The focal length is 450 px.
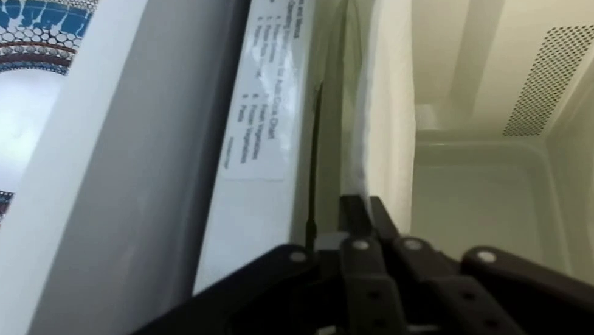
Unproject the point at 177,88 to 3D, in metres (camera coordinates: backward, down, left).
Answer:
(-0.168, -0.030, 0.045)

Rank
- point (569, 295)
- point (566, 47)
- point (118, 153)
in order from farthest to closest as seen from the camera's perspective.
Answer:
point (566, 47)
point (118, 153)
point (569, 295)

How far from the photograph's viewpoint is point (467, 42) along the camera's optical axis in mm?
373

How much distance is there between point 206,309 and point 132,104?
0.074 metres

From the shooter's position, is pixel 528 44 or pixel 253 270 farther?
pixel 528 44

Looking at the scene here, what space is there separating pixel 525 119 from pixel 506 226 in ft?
0.338

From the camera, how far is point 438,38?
1.240 feet

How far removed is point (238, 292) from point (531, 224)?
0.400m

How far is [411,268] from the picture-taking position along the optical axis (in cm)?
11.5

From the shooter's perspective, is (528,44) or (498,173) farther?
(498,173)

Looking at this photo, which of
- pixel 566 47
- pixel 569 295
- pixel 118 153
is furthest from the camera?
pixel 566 47

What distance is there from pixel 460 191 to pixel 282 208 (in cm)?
34.7

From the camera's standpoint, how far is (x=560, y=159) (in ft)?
1.389

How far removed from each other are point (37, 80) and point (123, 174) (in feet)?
1.640

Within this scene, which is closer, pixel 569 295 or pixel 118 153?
pixel 569 295

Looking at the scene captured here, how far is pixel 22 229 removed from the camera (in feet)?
0.365

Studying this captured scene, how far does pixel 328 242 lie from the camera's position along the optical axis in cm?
13.9

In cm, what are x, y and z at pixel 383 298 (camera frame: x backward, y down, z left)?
(-9.6, 2.8, -1.8)

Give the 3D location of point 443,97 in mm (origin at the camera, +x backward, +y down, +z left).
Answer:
(-432, -66, -139)

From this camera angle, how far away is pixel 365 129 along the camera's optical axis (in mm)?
166

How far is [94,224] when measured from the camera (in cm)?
12.0

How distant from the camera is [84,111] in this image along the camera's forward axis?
0.128 metres

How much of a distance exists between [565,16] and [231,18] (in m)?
0.250
